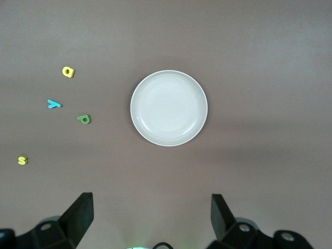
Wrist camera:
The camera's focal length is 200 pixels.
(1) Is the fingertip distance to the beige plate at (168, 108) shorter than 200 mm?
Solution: no
